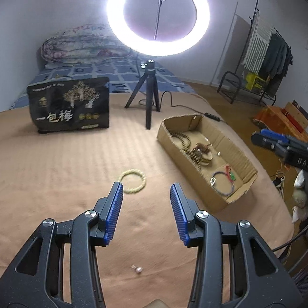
Between the cardboard box at [233, 147] and the black snack bag at [69, 105], the one that lies farther from the camera is the cardboard box.
From the viewpoint, the black tripod at [150, 95] is farther than the small pink earring at [137, 269] by approximately 21 cm.
The surface at [250, 120] appears at a camera distance of 150 cm.
Seen from the camera, the surface at [107, 204] lies at a depth of 9 cm.
In camera coordinates, the surface at [107, 53] has a depth of 86 cm.
